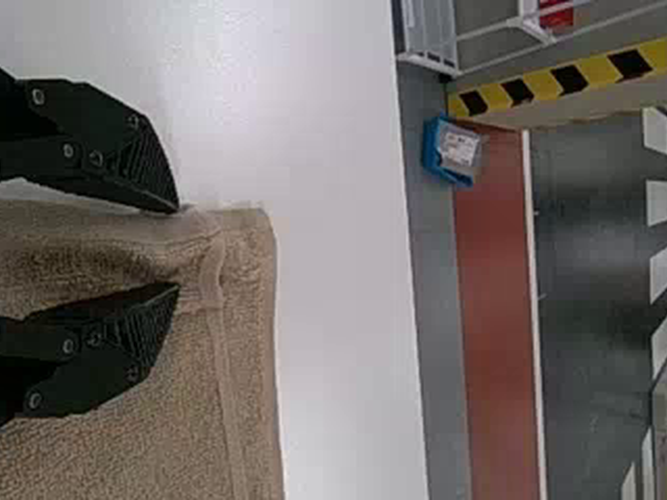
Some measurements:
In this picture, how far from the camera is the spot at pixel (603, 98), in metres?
Roughly 1.89 m

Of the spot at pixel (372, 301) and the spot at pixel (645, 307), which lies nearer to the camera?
The spot at pixel (372, 301)

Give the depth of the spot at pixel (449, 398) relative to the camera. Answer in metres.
Roughly 1.96 m

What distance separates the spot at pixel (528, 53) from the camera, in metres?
Roughly 1.69 m

